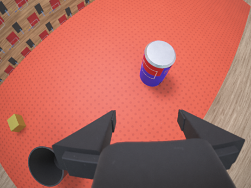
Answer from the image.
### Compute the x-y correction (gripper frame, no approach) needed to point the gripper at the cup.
Go 0.215 metres to the left and 0.205 metres down.

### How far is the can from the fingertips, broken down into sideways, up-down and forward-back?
Shift 0.032 metres to the right, 0.017 metres up and 0.171 metres forward.

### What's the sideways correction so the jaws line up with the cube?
Approximately 0.324 metres to the left.

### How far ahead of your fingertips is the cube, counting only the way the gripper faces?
Roughly 0.141 metres.

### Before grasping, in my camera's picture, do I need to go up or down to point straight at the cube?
Down, in the camera frame.

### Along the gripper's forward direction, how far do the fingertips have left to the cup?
It's 0.084 metres.

